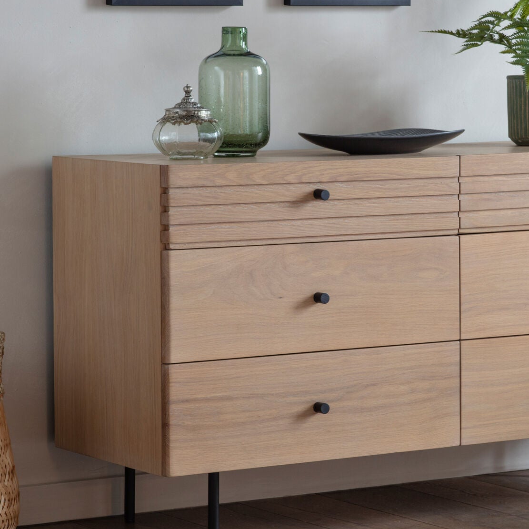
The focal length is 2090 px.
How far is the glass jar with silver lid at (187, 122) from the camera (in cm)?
412.4
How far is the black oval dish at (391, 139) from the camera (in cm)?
433.2
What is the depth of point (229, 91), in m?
4.357
